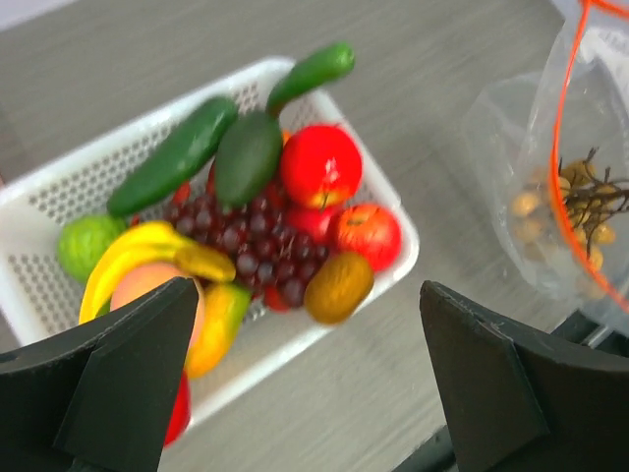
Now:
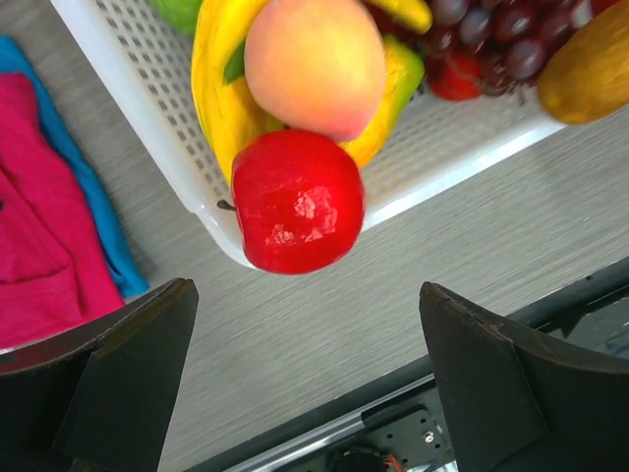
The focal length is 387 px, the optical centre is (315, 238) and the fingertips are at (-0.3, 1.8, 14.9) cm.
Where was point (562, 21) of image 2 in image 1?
[310, 267]
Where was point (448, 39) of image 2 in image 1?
[253, 281]
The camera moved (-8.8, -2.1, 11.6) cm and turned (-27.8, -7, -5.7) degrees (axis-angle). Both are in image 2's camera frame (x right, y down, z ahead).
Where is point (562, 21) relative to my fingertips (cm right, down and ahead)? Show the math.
In image 1: (310, 267)
Lens distortion: small
Without the rotation = (310, 267) rotated by (27.8, 7, 5.7) degrees = (367, 71)
Shift in x = 367 - 562 = -195 px
Pixels from centre = 367 - 315 = 52 px
Depth = (focal length * move right - pixels from centre * move ahead) / shift = (387 * (-8.8) - 52 * 11.6) / (-195) = (-3405.6 - 603.2) / (-195) = -4008.8 / (-195) = 20.6 cm
Right of the camera ≈ 13.3 cm
Down from the camera ≈ -11.7 cm
Offset = (right, down, depth) - fingertips = (13.3, -11.7, 20.6) - (-0.3, 1.8, 14.9) = (13.6, -13.5, 5.7) cm
Between the fingers? no
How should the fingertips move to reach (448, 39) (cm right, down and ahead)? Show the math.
In image 1: (253, 281)
Lens distortion: small
Without the rotation = (253, 281) rotated by (27.8, 7, 5.7) degrees = (305, 82)
Shift in x = 305 - 448 = -143 px
Pixels from centre = 305 - 315 = -10 px
Depth = (focal length * move right - pixels from centre * move ahead) / shift = (387 * (-8.8) - (-10) * 11.6) / (-143) = (-3405.6 - (-116)) / (-143) = -3289.6 / (-143) = 23.0 cm
Right of the camera = (x - centre x) * depth / focal length = (448 - 315) * 23.0 / 387 = 7.9 cm
Down from the camera = (y - centre y) * depth / focal length = (39 - 238) * 23.0 / 387 = -11.8 cm
Offset = (right, down, depth) - fingertips = (7.9, -11.8, 23.0) - (-0.3, 1.8, 14.9) = (8.2, -13.6, 8.1) cm
Between the fingers? no
